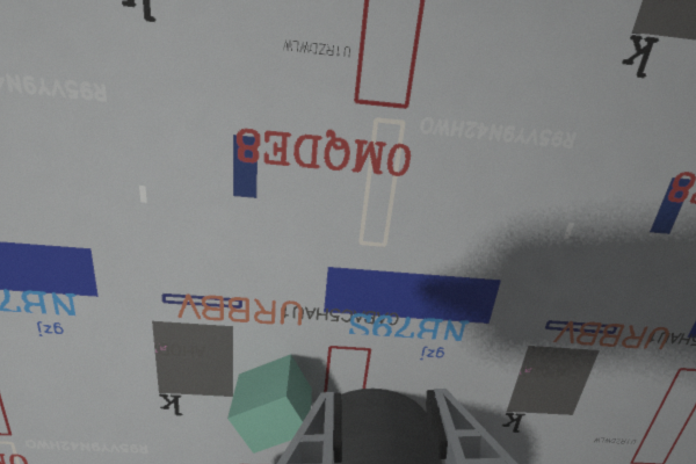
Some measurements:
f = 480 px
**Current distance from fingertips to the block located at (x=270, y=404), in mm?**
77 millimeters.

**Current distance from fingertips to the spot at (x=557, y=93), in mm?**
134 millimeters.

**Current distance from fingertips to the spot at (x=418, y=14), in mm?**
134 millimeters.

